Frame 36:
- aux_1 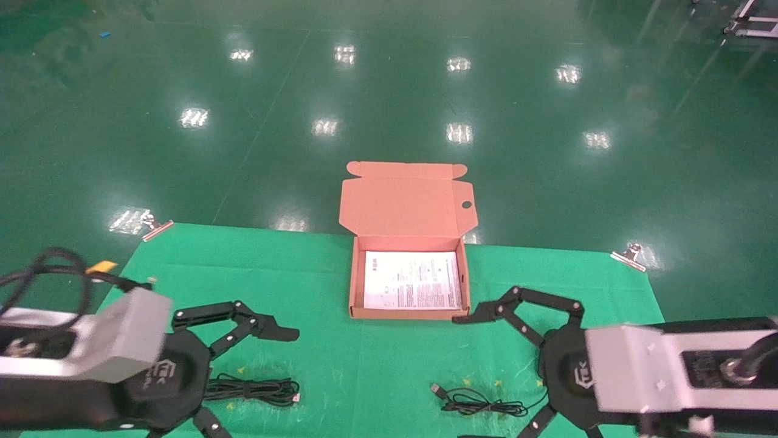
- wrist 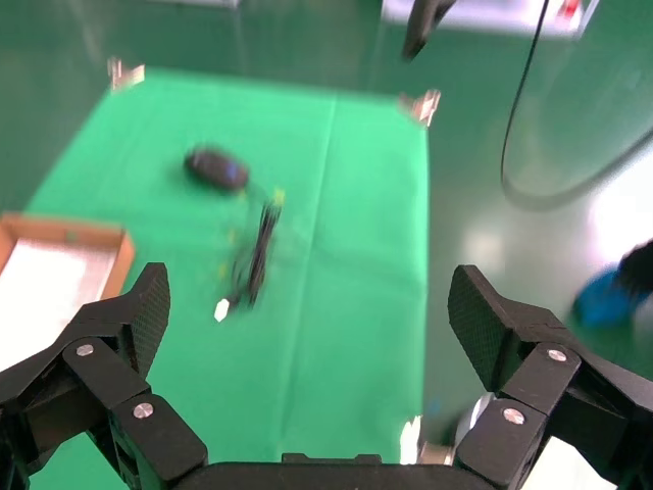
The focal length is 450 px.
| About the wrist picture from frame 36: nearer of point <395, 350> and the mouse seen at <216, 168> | point <395, 350> |
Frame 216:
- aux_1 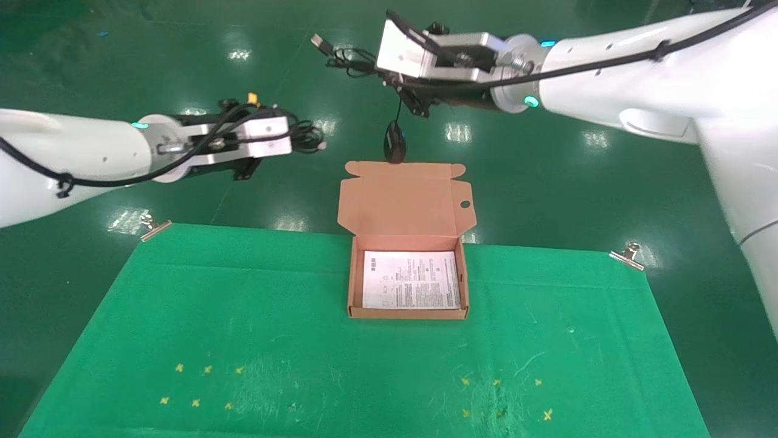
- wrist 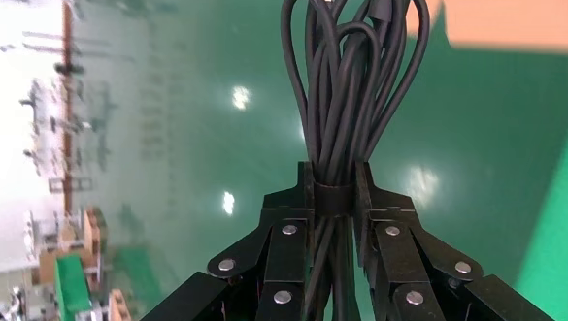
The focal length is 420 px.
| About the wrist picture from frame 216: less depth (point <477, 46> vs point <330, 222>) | point <330, 222> |
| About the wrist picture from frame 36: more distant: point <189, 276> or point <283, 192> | point <283, 192> |
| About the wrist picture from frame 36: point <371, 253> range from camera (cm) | 62 |
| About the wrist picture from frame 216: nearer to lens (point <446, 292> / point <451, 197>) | point <446, 292> |
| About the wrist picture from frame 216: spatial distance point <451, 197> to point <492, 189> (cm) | 5 |
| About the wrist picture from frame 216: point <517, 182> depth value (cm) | 37 |
